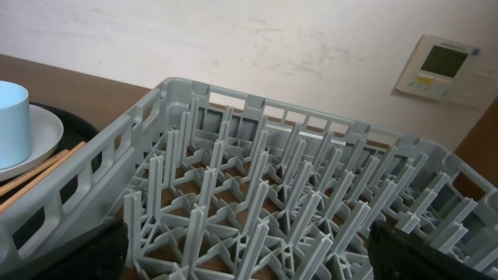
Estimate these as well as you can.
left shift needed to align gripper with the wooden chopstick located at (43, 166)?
Yes
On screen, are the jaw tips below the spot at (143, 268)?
No
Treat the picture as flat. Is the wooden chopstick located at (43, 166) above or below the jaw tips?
Above
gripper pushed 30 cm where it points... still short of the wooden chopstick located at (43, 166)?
No
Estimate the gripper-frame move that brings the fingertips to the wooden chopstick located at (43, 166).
Left by 25.4 cm, then down by 8.9 cm, then forward by 19.6 cm
